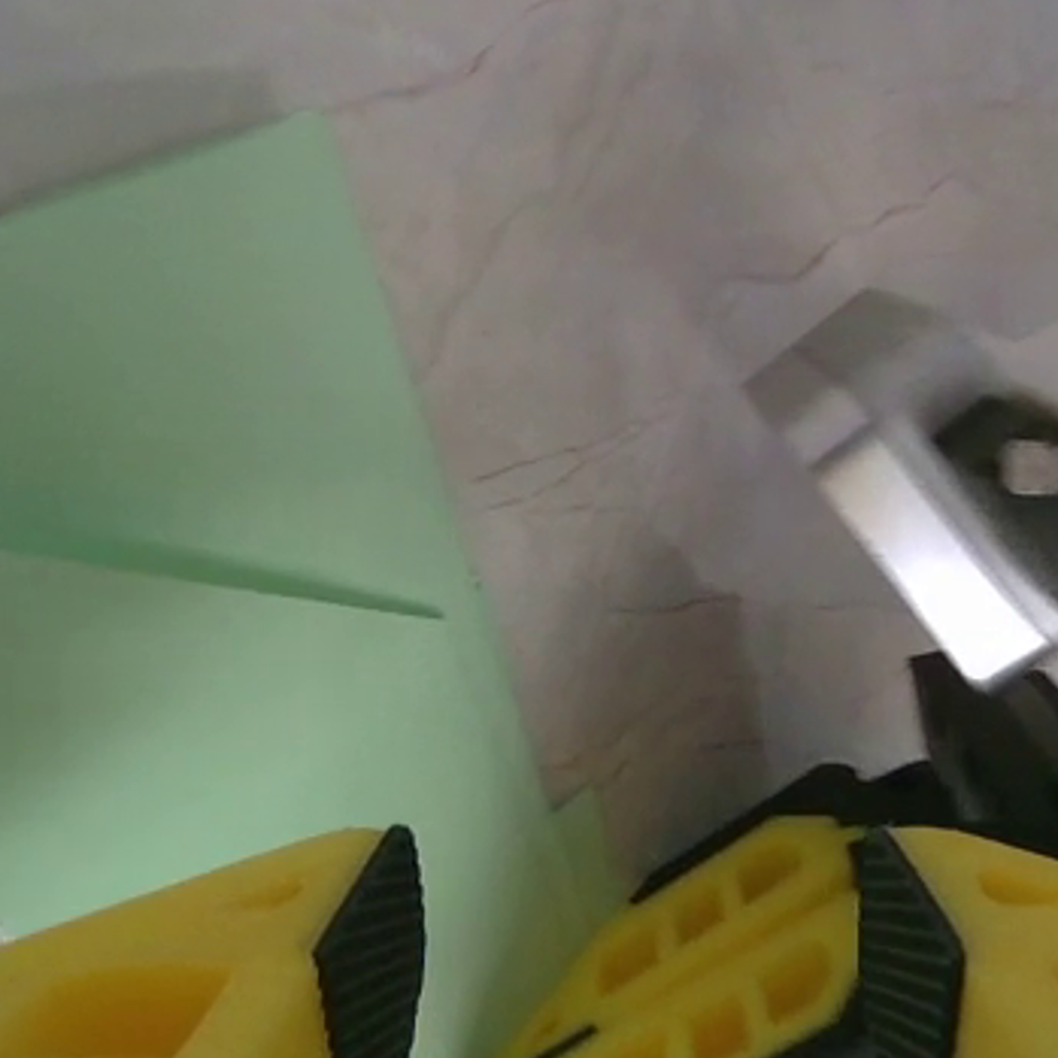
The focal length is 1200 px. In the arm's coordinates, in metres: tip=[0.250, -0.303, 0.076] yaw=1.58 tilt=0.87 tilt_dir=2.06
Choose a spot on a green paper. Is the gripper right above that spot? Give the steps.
Green paper: pixel (131, 389)
Going straight down, the gripper lands at: (253, 724)
Offset right in the image ≈ -0.013 m
Offset up in the image ≈ 0.038 m
Image right, in the arm's axes = (cos(yaw), sin(yaw)) = (cos(1.58), sin(1.58)) = (-0.009, 1.000)
Image up, in the arm's axes = (-sin(yaw), cos(yaw)) = (-1.000, -0.009)
Move = offset right × image right + offset up × image up = -0.013 × (-0.009, 1.000) + 0.038 × (-1.000, -0.009) = (-0.038, -0.013) m
Target = tip + move = (0.250, -0.303) + (-0.038, -0.013) = (0.212, -0.316) m
Distance to move = √((-0.038)² + (-0.013)²) = 0.040 m
Lined up (within 0.02 m)? 0.040 ≥ 0.02, so no
